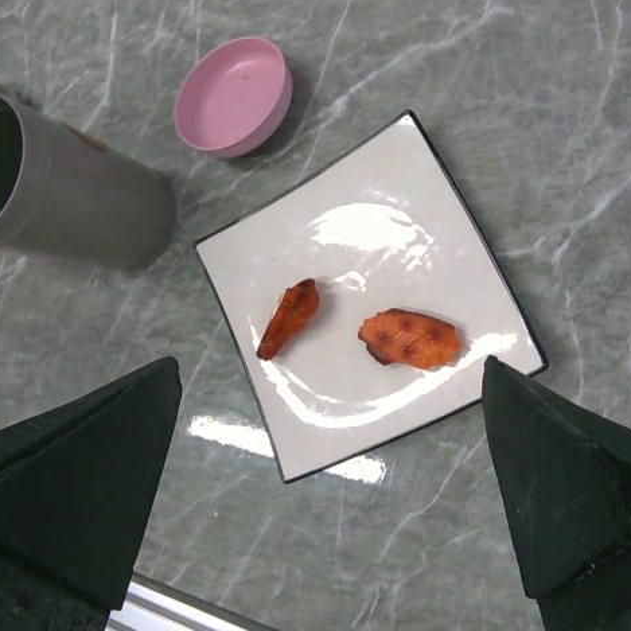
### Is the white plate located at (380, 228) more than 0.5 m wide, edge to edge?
no

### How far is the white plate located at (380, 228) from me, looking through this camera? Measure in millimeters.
408

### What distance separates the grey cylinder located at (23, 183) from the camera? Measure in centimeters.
35.1

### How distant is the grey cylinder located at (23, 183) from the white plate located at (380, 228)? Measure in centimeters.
25.0

